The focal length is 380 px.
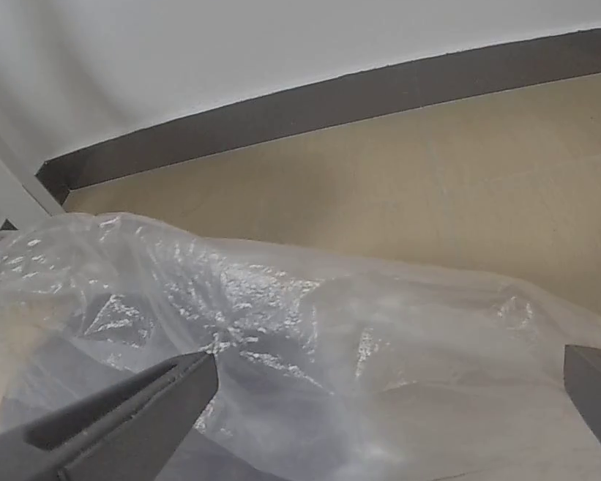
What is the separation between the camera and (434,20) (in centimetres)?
47.8

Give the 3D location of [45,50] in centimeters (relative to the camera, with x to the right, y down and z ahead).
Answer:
(-47.5, -30.9, 57.5)

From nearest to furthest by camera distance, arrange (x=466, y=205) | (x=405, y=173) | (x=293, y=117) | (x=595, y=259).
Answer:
(x=595, y=259), (x=466, y=205), (x=405, y=173), (x=293, y=117)

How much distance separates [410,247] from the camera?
0.456 metres

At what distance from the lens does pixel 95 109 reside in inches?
26.44

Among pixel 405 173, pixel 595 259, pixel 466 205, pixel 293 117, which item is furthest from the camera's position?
pixel 293 117

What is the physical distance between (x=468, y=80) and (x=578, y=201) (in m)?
0.280

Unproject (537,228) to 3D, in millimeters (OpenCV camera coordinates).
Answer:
(283, -6, 400)

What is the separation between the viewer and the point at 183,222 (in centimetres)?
63.5

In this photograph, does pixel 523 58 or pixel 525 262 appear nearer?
pixel 525 262

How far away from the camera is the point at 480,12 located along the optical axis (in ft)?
1.490

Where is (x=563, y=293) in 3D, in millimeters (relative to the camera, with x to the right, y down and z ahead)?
(275, 68, 346)

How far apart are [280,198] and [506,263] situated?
0.342 meters

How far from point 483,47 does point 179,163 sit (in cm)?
60.4

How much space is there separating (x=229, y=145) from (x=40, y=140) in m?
0.440

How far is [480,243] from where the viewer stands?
16.57 inches

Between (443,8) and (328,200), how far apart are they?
1.106 feet

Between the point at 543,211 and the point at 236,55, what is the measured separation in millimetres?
511

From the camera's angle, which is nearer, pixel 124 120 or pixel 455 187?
pixel 455 187

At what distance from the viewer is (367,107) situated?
61.2 cm

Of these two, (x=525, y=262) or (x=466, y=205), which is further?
(x=466, y=205)

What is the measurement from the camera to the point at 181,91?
62.6 centimetres

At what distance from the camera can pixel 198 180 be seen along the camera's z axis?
69.4 cm
